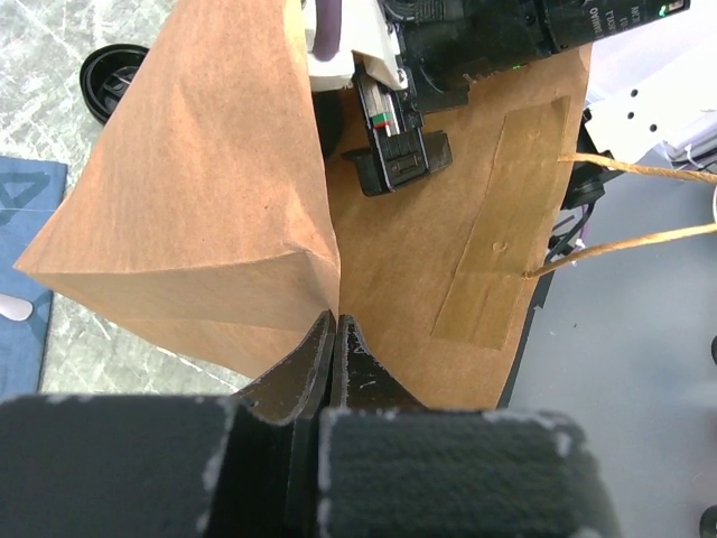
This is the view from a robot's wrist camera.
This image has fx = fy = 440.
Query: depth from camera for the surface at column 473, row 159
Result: Around 10.3 in.
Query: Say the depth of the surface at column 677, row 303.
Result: Around 23.9 in.
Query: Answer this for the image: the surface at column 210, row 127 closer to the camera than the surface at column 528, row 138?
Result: Yes.
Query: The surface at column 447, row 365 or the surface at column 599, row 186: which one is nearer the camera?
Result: The surface at column 447, row 365.
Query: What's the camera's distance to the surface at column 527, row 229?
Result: Around 8.8 in.
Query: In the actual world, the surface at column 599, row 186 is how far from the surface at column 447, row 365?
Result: Around 12.8 in.
